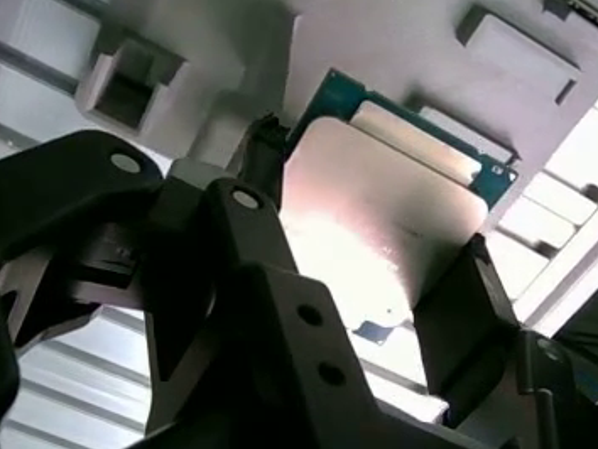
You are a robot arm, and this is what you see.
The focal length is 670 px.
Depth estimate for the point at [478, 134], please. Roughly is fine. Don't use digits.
Thirty-two centimetres.

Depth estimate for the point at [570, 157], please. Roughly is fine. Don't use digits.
Thirty-four centimetres.

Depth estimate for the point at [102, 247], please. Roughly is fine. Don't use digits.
Ten centimetres.

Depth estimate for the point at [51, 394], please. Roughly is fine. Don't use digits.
Forty-two centimetres.

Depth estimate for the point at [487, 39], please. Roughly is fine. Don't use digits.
Twenty-nine centimetres.

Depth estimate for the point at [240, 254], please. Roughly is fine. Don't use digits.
Ten centimetres.

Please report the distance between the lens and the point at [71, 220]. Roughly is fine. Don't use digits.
Nine centimetres.

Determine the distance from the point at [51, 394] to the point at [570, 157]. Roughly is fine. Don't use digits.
Thirty-four centimetres.

